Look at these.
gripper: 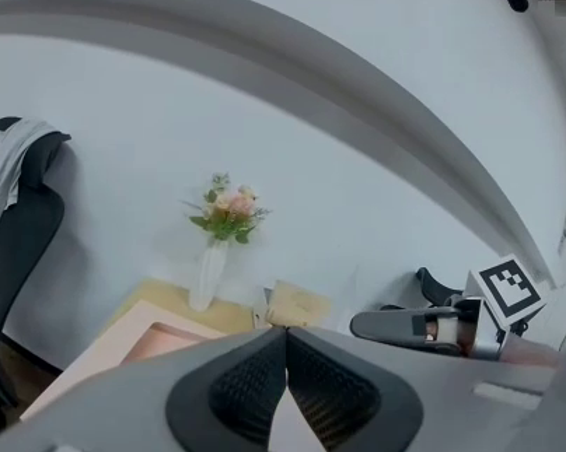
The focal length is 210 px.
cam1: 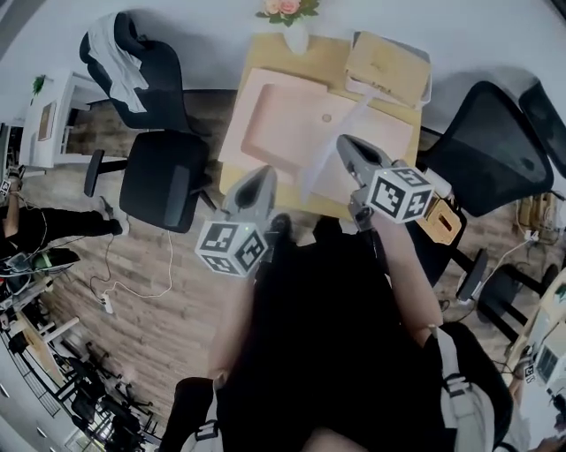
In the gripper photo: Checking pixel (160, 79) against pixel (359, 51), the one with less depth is pixel (359, 51).
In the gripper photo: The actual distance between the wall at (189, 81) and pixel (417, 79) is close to 63.8 centimetres.
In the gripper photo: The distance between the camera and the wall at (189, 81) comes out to 49.7 centimetres.
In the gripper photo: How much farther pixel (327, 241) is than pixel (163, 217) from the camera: 11.1 centimetres.
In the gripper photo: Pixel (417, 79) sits 45.4 centimetres from the camera.
